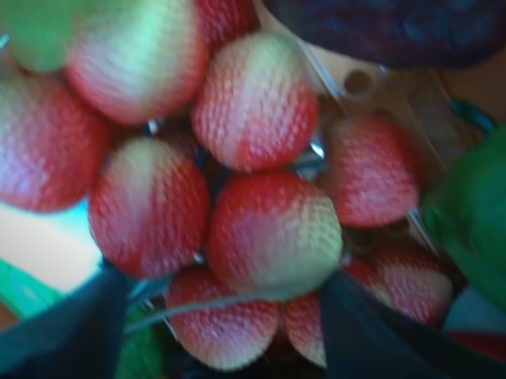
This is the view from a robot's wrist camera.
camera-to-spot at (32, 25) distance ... 4.5 inches.
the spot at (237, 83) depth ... 4.4 inches.
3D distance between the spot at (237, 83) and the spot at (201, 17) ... 0.7 inches.
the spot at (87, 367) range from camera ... 3.5 inches.
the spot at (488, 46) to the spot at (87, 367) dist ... 4.5 inches.
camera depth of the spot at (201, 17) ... 4.5 inches.
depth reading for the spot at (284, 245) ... 4.5 inches.
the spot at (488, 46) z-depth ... 4.5 inches.
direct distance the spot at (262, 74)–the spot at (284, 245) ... 1.6 inches.
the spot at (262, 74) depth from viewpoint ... 4.4 inches.
